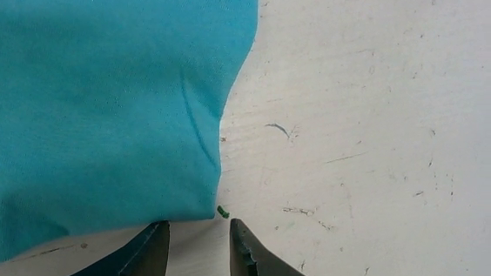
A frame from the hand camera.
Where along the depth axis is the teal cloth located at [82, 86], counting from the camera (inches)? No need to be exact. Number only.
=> 5
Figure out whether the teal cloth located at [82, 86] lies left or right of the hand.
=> left
